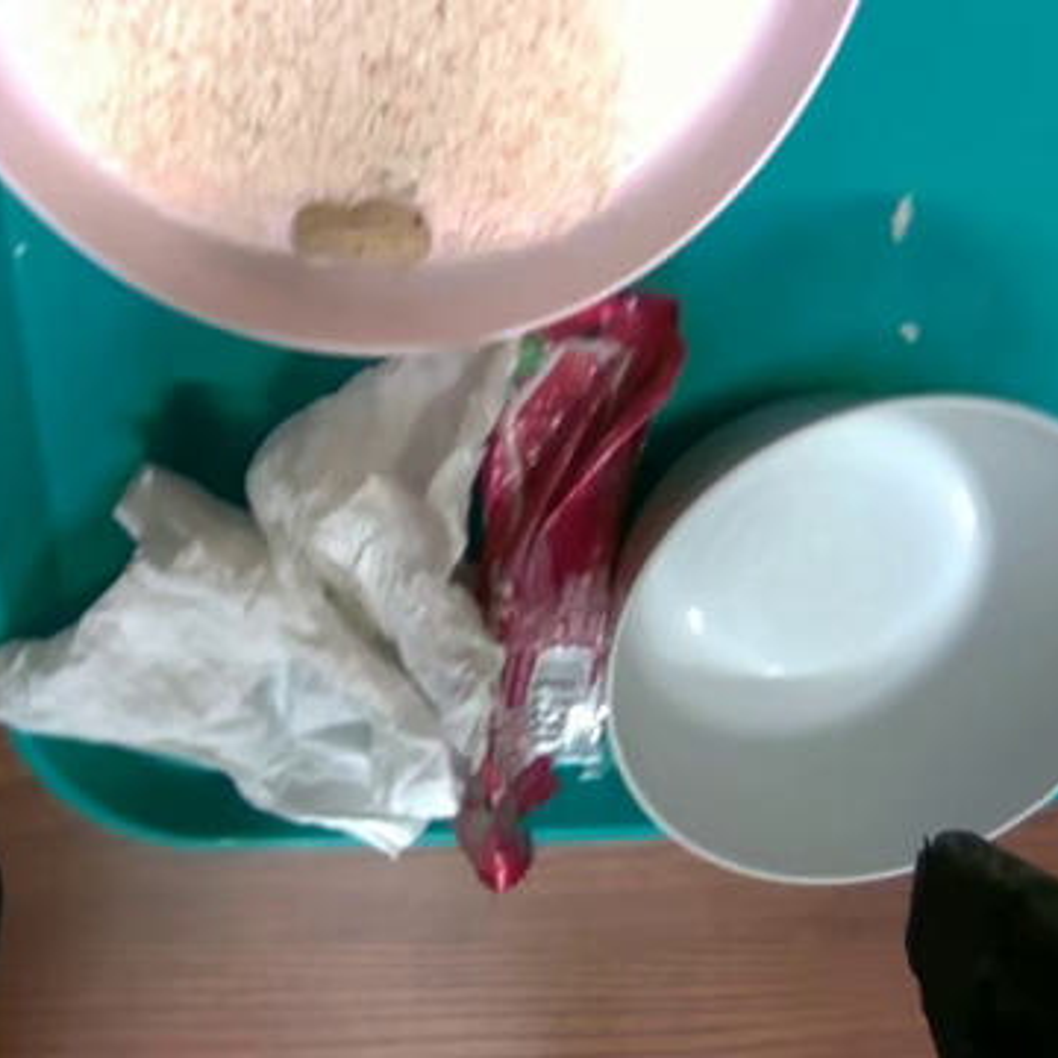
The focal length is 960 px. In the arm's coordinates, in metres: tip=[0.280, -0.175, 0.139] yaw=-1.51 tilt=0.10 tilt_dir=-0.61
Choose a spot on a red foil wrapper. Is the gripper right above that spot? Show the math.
Red foil wrapper: pixel (603, 362)
Where the gripper would land: (423, 504)
Offset right in the image ≈ 0.040 m
Offset up in the image ≈ 0.023 m
Image right, in the arm's axes = (cos(yaw), sin(yaw)) = (cos(-1.51), sin(-1.51)) = (0.061, -0.998)
Image up, in the arm's axes = (-sin(yaw), cos(yaw)) = (0.998, 0.061)
Move = offset right × image right + offset up × image up = 0.040 × (0.061, -0.998) + 0.023 × (0.998, 0.061) = (0.025, -0.039) m
New position = tip + move = (0.280, -0.175) + (0.025, -0.039) = (0.305, -0.214) m
Distance to move = √(0.025² + (-0.039)²) = 0.046 m
Lined up (within 0.02 m)? 0.046 ≥ 0.02, so no
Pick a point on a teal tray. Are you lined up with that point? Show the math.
Teal tray: pixel (994, 101)
Where the gripper would land: (423, 504)
Offset right in the image ≈ 0.125 m
Offset up in the image ≈ 0.078 m
Image right, in the arm's axes = (cos(yaw), sin(yaw)) = (cos(-1.51), sin(-1.51)) = (0.061, -0.998)
Image up, in the arm's axes = (-sin(yaw), cos(yaw)) = (0.998, 0.061)
Move = offset right × image right + offset up × image up = 0.125 × (0.061, -0.998) + 0.078 × (0.998, 0.061) = (0.085, -0.120) m
New position = tip + move = (0.280, -0.175) + (0.085, -0.120) = (0.365, -0.295) m
Distance to move = √(0.085² + (-0.120)²) = 0.147 m
Lined up (within 0.02 m)? 0.147 ≥ 0.02, so no
